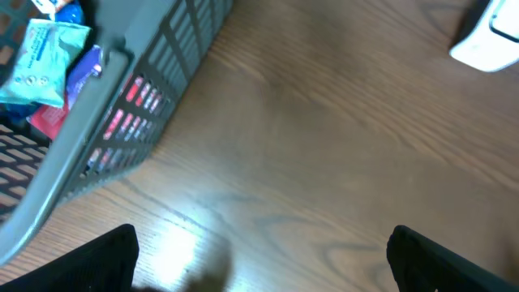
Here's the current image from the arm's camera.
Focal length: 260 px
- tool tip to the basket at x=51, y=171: 12.7 centimeters
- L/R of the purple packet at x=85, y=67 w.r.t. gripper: left
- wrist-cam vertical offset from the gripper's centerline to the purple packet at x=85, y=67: up 1.5 centimeters
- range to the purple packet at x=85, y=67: 33.5 centimeters
